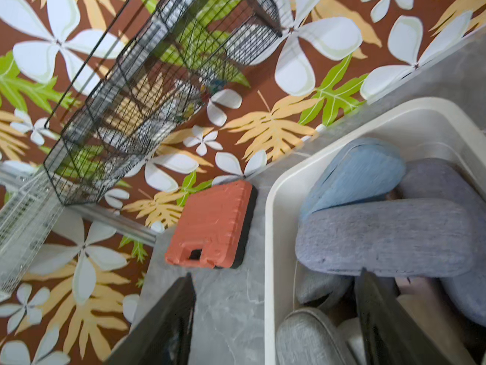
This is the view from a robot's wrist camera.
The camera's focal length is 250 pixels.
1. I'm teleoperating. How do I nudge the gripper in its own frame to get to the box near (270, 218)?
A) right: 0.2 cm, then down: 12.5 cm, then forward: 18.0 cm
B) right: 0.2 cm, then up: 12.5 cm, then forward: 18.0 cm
A
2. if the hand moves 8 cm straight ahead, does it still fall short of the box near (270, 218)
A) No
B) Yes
B
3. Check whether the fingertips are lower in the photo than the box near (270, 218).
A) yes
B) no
A
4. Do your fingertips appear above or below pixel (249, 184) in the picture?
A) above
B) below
B
